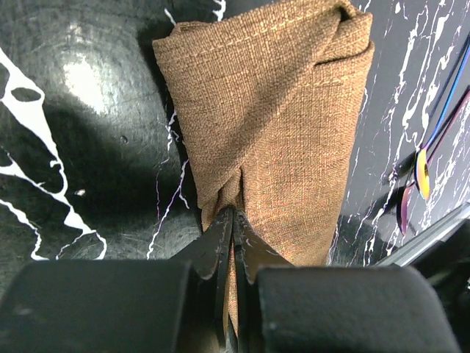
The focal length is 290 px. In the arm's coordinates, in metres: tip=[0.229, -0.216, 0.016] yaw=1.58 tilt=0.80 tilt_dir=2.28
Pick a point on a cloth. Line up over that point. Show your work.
Cloth: pixel (266, 82)
Going straight down, the gripper lands at: (221, 209)
Offset right in the picture: about 0.000 m
Offset up in the picture: about 0.067 m
Picture right, in the arm's axes = (cos(yaw), sin(yaw)) = (cos(1.58), sin(1.58)) = (-0.009, 1.000)
Picture up, in the arm's axes = (-sin(yaw), cos(yaw)) = (-1.000, -0.009)
Move = offset right * picture right + offset up * picture up = 0.000 * (-0.009, 1.000) + 0.067 * (-1.000, -0.009) = (-0.067, -0.001) m
Goal = tip + move = (0.229, -0.216) + (-0.067, -0.001) = (0.162, -0.217) m
Distance to move = sqrt((-0.067)^2 + (-0.001)^2) = 0.067 m
Lined up already (within 0.02 m)? 0.067 >= 0.02, so no
